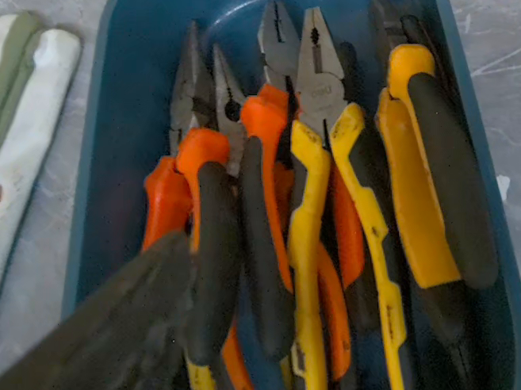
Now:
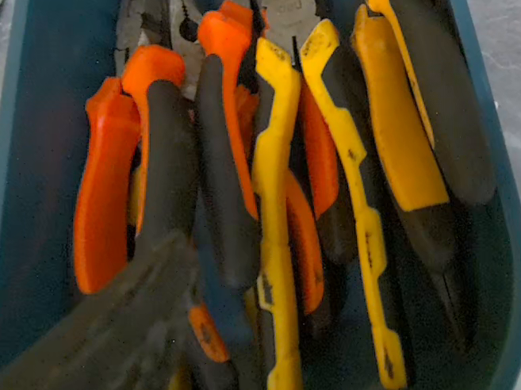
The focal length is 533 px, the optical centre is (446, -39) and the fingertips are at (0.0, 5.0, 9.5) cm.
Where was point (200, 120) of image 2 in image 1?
[243, 196]
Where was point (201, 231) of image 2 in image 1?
[243, 300]
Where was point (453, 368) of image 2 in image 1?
out of view
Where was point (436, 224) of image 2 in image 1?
[449, 301]
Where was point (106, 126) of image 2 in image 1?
[162, 202]
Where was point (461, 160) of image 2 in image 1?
[467, 244]
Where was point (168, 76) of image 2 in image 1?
[215, 157]
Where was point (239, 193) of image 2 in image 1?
[275, 265]
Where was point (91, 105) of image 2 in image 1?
[149, 181]
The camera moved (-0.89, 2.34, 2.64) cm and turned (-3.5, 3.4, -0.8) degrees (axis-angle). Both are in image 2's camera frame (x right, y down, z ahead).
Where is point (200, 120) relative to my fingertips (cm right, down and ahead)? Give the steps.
In image 1: (243, 196)
Lens distortion: small, but non-square pixels can throw off triangulation
Depth ≈ 19.9 cm
Right of the camera ≈ -9.2 cm
Down from the camera ≈ 5.6 cm
From the fingertips = (right, down, depth) − fingertips = (-9.2, 5.6, 19.9) − (0.0, 5.0, 9.5) = (-9.2, 0.6, 10.4) cm
Is that point where the fingertips would close? no
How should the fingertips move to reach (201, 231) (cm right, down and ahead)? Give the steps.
In image 1: (243, 300)
Lens distortion: small, but non-square pixels can throw off triangulation
Depth ≈ 21.5 cm
Right of the camera ≈ -9.9 cm
Down from the camera ≈ 10.2 cm
From the fingertips = (right, down, depth) − fingertips = (-9.9, 10.2, 21.5) − (0.0, 5.0, 9.5) = (-9.9, 5.2, 12.0) cm
Is that point where the fingertips would close? no
